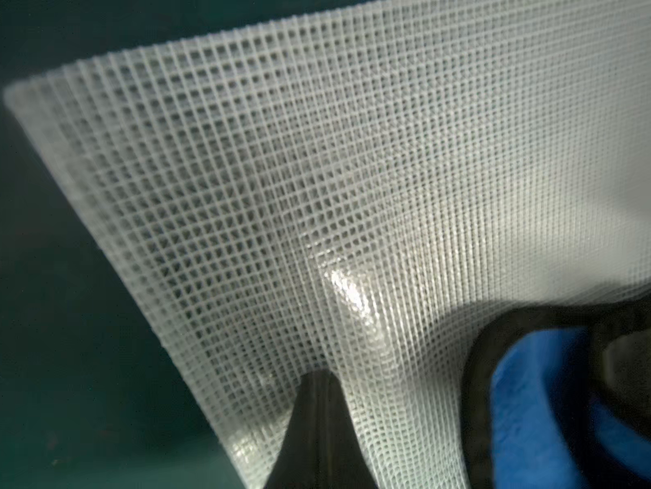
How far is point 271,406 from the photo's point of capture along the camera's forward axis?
0.304 feet

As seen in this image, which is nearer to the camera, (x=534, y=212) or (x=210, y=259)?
(x=210, y=259)

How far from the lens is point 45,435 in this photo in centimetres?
7.5

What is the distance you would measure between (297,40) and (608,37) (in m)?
0.10

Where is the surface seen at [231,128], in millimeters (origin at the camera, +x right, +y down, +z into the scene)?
(-23, -27, 68)

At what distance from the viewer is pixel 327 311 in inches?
3.52

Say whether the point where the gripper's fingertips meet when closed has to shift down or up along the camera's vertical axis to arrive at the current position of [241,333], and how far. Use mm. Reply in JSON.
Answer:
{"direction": "up", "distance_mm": 24}

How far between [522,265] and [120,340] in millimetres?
134

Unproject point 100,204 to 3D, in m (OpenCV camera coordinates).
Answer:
(-0.054, -0.009, 0.065)

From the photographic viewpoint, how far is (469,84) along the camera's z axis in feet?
0.26

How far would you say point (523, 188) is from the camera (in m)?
0.09

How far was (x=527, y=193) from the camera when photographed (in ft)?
0.31

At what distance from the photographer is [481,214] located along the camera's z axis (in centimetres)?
9.3

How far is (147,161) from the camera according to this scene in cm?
6.5

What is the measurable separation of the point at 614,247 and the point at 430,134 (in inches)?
3.84

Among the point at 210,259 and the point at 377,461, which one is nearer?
the point at 210,259

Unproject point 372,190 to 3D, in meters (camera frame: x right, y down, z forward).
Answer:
(0.014, -0.015, 0.081)

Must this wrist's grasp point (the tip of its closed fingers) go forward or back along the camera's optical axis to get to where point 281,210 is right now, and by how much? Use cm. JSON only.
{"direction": "back", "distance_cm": 1.9}

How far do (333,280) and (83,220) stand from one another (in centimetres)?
6.6

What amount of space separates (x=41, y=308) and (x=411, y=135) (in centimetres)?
10.5

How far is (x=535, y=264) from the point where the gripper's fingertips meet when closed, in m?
0.09

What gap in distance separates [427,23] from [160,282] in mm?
96

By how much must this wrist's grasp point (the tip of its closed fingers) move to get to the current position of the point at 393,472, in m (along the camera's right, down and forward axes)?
(0.028, 0.040, 0.019)

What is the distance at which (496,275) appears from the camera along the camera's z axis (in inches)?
4.04
